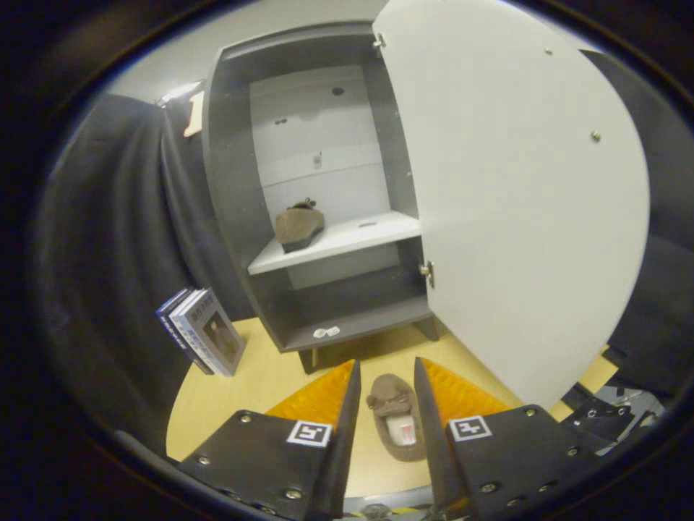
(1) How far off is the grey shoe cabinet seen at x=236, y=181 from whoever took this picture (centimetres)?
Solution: 41.4 centimetres
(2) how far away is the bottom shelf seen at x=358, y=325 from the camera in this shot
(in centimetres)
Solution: 48.6 centimetres
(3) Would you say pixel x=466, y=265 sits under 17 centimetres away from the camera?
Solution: No
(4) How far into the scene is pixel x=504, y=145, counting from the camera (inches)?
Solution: 6.4 inches
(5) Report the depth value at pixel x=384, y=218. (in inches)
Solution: 22.5 inches
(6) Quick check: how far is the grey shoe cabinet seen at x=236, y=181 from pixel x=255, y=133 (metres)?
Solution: 0.257 metres
